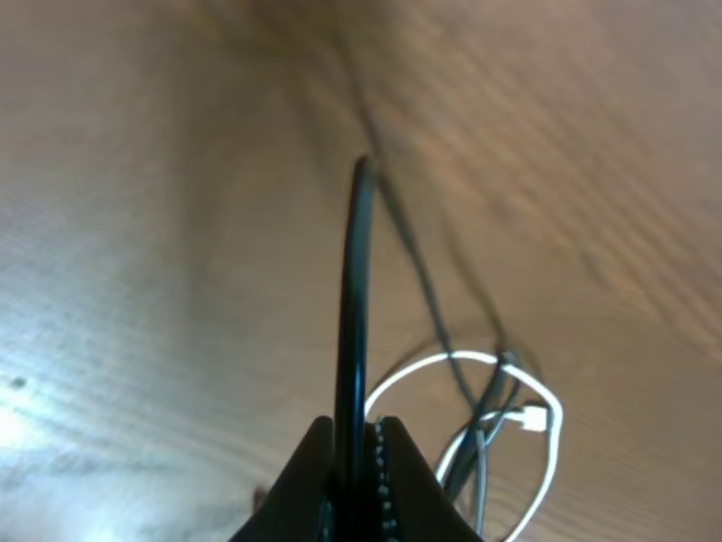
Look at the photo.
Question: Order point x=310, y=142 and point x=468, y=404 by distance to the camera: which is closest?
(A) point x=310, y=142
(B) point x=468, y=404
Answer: A

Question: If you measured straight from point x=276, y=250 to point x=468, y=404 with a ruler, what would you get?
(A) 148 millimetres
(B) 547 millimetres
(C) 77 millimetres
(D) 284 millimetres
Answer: A

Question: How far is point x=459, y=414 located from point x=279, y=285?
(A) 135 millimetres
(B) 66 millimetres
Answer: A

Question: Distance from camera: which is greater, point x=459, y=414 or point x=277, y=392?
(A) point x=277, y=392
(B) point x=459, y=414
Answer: B

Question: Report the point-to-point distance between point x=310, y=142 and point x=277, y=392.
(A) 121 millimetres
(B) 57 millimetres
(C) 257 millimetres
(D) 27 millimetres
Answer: A

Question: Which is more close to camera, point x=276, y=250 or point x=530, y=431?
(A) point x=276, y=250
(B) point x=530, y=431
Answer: A

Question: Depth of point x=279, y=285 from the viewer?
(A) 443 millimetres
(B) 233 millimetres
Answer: B

